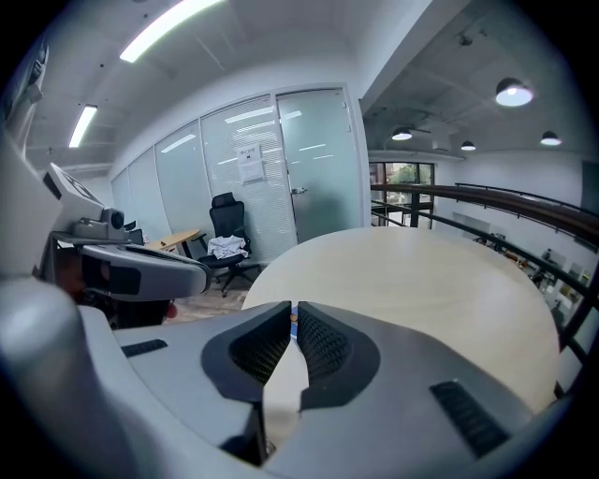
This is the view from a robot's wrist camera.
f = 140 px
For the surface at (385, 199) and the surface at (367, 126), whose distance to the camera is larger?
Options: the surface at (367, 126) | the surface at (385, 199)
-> the surface at (385, 199)
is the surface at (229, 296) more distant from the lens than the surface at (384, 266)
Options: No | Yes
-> Yes
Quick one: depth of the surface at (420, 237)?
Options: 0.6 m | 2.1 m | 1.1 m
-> 0.6 m
